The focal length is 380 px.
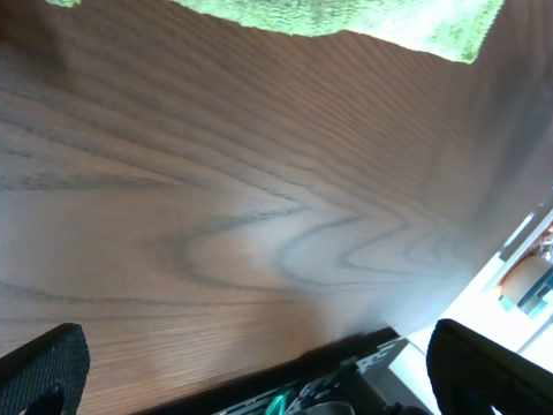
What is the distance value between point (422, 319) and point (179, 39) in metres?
0.855

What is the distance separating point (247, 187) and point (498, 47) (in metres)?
0.241

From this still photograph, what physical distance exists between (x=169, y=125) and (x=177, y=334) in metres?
0.158

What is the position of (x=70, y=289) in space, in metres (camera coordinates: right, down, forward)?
(-0.097, 0.039, 0.170)

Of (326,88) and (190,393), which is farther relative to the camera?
(190,393)

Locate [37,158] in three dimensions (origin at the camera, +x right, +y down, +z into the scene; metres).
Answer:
(-0.084, -0.017, 0.125)

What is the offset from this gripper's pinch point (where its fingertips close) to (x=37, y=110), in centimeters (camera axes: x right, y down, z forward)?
(-7.1, -6.6, 2.2)

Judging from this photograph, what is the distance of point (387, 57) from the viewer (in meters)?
0.220

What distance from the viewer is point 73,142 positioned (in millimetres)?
130

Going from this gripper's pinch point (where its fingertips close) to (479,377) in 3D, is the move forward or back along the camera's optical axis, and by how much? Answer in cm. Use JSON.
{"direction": "back", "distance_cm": 2.6}

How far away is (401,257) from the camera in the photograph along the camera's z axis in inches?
18.49

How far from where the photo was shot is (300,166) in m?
0.228

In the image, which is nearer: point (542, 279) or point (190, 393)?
point (190, 393)

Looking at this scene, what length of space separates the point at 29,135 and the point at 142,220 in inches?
2.55

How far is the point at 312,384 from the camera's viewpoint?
1.473 feet

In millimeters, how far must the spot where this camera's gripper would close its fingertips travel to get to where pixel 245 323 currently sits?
221

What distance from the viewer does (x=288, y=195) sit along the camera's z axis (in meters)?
0.238

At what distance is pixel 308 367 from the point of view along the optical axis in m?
0.456

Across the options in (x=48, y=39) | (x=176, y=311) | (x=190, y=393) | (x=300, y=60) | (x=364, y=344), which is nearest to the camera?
(x=48, y=39)

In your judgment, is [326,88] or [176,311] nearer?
[326,88]

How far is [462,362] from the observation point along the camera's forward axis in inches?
3.05

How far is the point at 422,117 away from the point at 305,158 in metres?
0.118

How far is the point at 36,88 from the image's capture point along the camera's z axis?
0.113m

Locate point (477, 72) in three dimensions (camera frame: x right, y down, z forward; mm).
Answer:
(158, -107, 305)

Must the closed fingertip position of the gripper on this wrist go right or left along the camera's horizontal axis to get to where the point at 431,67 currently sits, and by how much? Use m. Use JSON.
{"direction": "right", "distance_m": 0.111}

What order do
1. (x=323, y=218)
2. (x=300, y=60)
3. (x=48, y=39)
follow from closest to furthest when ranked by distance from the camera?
(x=48, y=39)
(x=300, y=60)
(x=323, y=218)
